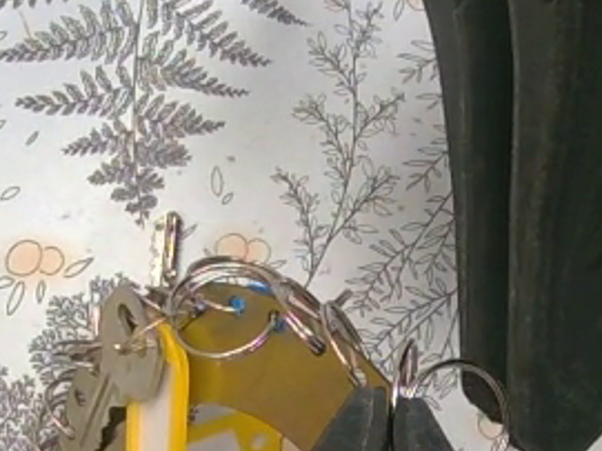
* **the spot at (183, 3) camera depth (centimeters):** 28.9
* **camera-to-spot at (345, 187) distance (centimeters):** 27.3
* **distance from the spot at (543, 287) to the spot at (518, 85) (centimeters):** 3.1
* **real distance the spot at (183, 3) to the spot at (489, 12) (centimeters):** 15.8
* **camera-to-spot at (543, 287) distance (centimeters):** 13.3
* **greater camera distance (the spot at (252, 443), the spot at (489, 12)):** spot at (252, 443)
* **the spot at (252, 443) / the spot at (345, 187) distance (centimeters):** 8.5
* **the spot at (518, 85) distance from viewpoint (centimeters):** 13.2
